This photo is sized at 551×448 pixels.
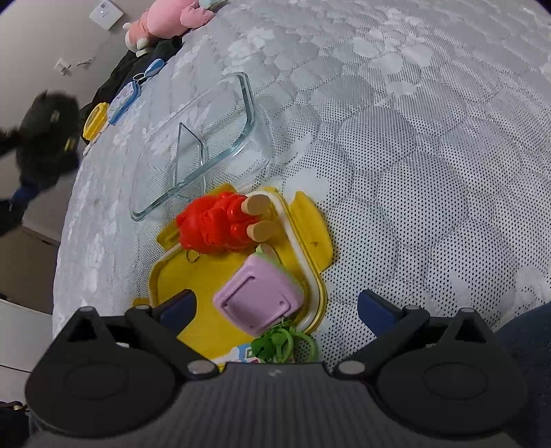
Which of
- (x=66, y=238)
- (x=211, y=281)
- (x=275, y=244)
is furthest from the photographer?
(x=66, y=238)

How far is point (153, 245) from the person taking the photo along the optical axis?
31.3 cm

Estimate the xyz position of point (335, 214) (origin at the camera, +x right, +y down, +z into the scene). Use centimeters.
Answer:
(4.9, -1.5, 20.4)

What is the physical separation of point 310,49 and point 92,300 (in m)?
0.546

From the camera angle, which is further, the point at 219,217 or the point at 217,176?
the point at 217,176

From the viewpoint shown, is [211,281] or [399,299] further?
[211,281]

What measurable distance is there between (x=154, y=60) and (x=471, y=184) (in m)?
0.918

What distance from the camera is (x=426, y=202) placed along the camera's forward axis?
0.540 feet

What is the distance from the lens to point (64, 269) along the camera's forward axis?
501 mm

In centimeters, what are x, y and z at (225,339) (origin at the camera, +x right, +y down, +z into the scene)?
(-4.3, 9.3, 20.7)

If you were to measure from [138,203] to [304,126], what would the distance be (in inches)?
11.19

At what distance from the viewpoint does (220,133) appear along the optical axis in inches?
12.81

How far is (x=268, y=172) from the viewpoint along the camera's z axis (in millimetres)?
255

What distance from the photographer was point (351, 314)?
0.170 metres

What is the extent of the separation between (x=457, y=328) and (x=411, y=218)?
120 mm

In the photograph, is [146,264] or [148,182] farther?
[148,182]

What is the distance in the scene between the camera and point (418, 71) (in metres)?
0.204

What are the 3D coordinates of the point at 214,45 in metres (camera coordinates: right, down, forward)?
(-0.155, -0.481, 0.517)

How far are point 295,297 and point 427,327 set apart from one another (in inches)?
3.74

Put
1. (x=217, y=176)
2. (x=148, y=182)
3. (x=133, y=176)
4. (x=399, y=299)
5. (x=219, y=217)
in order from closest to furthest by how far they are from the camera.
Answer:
(x=399, y=299) < (x=219, y=217) < (x=217, y=176) < (x=148, y=182) < (x=133, y=176)

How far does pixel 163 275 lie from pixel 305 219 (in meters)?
0.182

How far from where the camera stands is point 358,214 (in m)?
0.191

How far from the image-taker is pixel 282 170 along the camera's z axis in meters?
0.247
